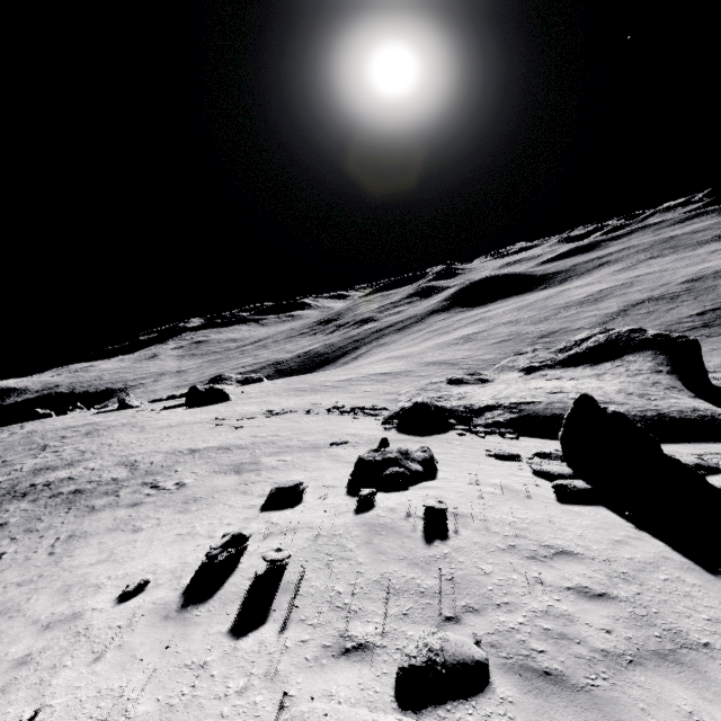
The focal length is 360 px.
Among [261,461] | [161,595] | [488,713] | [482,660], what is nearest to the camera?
[488,713]

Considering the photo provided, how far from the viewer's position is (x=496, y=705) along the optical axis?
3.99 metres

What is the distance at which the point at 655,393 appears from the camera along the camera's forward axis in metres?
23.6

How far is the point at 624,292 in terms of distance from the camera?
72562 mm

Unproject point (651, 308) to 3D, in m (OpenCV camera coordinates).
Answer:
(46.12, -8.30, 57.09)

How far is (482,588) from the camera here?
5.85m

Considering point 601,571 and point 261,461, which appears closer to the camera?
point 601,571

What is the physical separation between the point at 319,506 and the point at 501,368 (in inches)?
1486

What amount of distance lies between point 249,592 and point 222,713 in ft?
8.09

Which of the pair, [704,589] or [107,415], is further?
[107,415]

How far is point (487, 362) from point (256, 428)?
38.1 meters

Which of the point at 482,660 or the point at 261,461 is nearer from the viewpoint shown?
the point at 482,660

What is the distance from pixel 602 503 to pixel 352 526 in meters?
6.41

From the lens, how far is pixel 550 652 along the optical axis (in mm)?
4625

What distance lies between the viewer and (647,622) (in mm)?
5125

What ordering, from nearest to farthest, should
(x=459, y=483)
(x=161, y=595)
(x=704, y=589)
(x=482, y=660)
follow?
(x=482, y=660) → (x=704, y=589) → (x=161, y=595) → (x=459, y=483)

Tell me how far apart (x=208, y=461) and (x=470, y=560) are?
1612 centimetres

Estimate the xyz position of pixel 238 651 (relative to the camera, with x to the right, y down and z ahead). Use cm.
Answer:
(-175, 417, 516)

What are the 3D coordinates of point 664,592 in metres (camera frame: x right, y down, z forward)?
(4.83, 3.69, 5.74)

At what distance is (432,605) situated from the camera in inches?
223

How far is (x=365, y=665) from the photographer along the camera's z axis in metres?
4.61

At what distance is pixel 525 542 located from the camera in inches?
281

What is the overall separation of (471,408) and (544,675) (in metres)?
22.3
